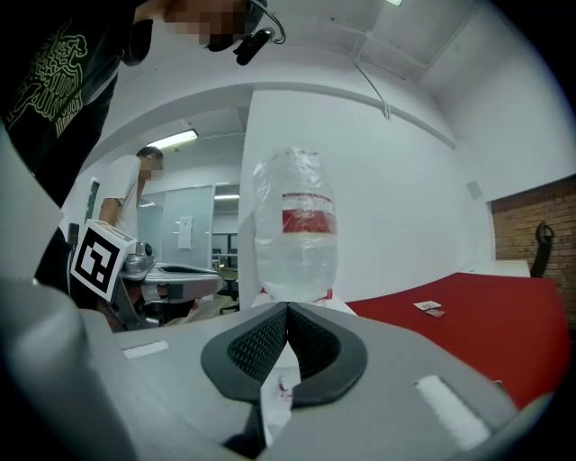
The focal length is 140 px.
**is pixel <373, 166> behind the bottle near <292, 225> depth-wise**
Yes

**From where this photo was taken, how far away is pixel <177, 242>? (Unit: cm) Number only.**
232.5

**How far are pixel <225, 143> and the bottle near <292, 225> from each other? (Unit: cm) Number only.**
306.4

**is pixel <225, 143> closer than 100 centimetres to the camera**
No

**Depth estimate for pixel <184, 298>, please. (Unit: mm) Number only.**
120

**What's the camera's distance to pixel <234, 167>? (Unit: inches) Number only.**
93.0

